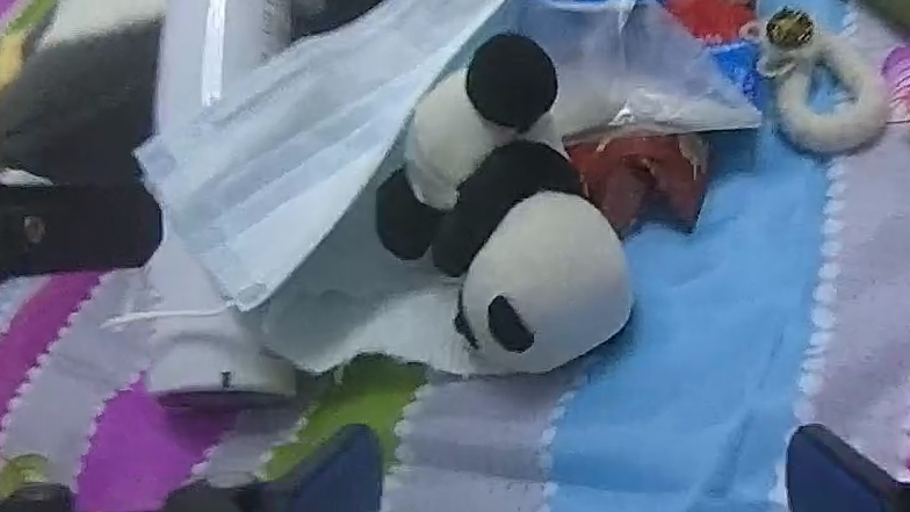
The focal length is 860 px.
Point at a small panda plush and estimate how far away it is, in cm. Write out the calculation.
Pixel: (484, 194)
Edges: (440, 83), (548, 370)
Apparent size = sqrt((548 - 440)**2 + (370 - 83)**2) = 307 px
Actual size ~ 10.3 cm
Distance from the camera = focal length * actual size / apparent size = 860 * 10.3 / 307 = 28.9 cm
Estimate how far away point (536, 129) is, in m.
0.289
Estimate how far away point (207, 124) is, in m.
0.312
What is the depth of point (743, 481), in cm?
24.4
